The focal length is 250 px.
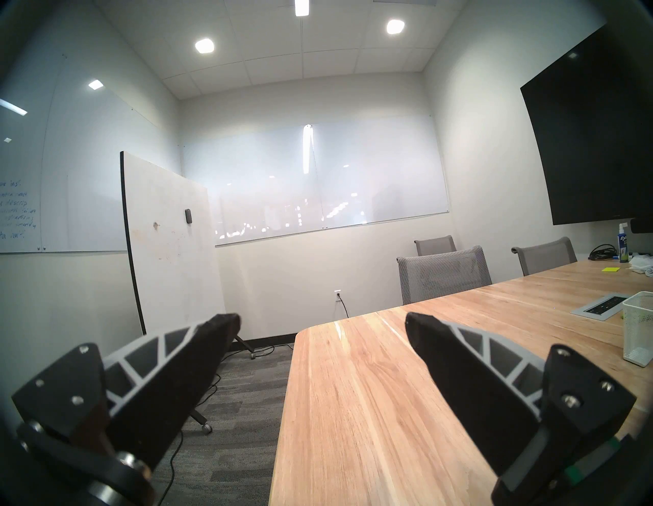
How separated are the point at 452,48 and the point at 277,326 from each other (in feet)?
11.244

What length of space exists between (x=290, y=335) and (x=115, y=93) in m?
2.746

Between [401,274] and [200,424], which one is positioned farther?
[200,424]

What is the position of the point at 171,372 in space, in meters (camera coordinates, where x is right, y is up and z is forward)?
(-0.047, -0.037, 0.069)

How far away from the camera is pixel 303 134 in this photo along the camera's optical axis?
2.741 meters

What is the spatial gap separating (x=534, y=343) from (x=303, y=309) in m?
2.392

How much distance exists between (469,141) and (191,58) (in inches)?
111.50

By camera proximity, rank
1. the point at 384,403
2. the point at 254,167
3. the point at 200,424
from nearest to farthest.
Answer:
the point at 384,403 → the point at 200,424 → the point at 254,167

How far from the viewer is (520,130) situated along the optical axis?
5.292 ft

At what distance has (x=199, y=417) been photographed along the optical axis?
1410 mm

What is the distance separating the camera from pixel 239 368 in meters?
2.277

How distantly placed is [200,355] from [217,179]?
297.6 centimetres

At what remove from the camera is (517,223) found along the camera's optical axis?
184.8cm

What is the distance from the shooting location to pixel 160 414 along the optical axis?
0.062 metres

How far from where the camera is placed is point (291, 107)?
273.9 centimetres

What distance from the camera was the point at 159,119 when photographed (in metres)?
2.214

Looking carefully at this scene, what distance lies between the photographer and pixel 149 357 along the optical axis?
69mm

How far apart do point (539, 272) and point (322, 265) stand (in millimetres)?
1970

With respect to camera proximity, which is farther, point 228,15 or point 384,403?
point 228,15

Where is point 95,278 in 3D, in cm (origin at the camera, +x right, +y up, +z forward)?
(-140.4, -16.4, 130.0)

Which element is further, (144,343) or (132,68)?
(132,68)

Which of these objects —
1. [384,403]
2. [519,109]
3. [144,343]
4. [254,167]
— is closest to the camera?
[144,343]

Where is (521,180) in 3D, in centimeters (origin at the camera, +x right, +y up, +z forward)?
(151.9, 55.1, 172.5)
